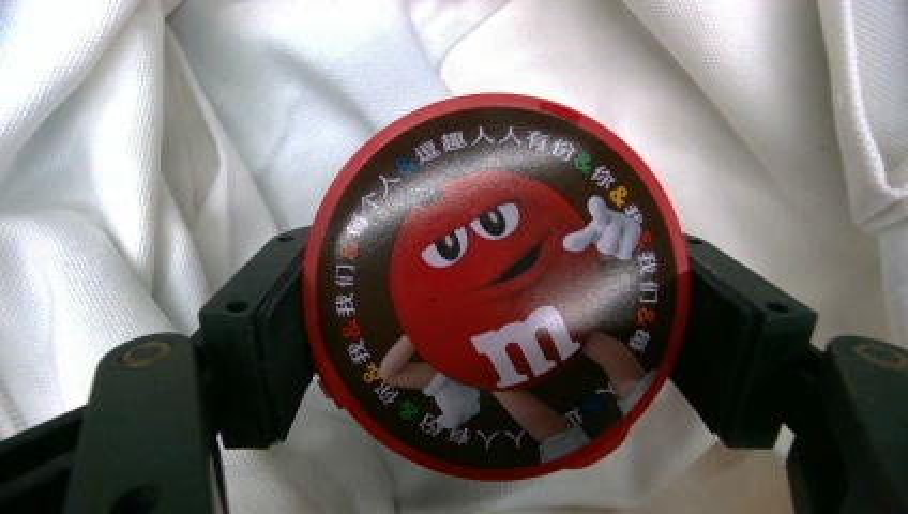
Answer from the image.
The round red candy tin appears at a camera distance of 66mm.
The real-world width of the round red candy tin is close to 56mm.
